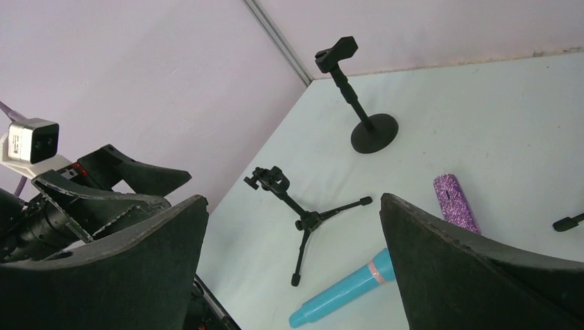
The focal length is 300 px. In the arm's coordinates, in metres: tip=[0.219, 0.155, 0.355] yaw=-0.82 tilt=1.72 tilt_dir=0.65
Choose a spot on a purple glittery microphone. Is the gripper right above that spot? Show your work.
Purple glittery microphone: pixel (455, 206)
Going straight down, the gripper lands: below the picture
Offset right in the picture ~ 0.070 m
Offset up in the picture ~ 0.181 m
Picture right, in the arm's axes = (cos(yaw), sin(yaw)) = (cos(-0.82), sin(-0.82)) = (0.682, -0.731)
Picture up, in the arm's axes = (-sin(yaw), cos(yaw)) = (0.731, 0.682)
Move = offset right * picture right + offset up * picture up = 0.070 * (0.682, -0.731) + 0.181 * (0.731, 0.682) = (0.180, 0.072) m
Target = tip + move = (0.219, 0.155) + (0.180, 0.072) = (0.399, 0.227) m
Length of the move = sqrt(0.180**2 + 0.072**2) = 0.194 m
Lined up (within 0.02 m)? 0.194 >= 0.02, so no
